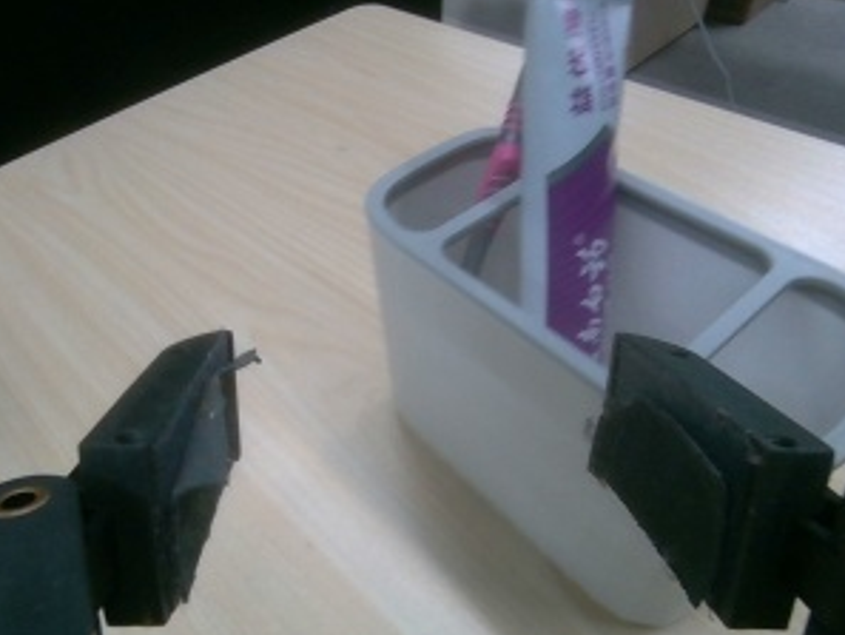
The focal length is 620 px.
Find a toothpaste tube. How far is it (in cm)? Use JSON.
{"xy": [576, 35], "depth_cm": 16.9}
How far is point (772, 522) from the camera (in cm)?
6.7
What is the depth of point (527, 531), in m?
0.235
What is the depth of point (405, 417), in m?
0.272
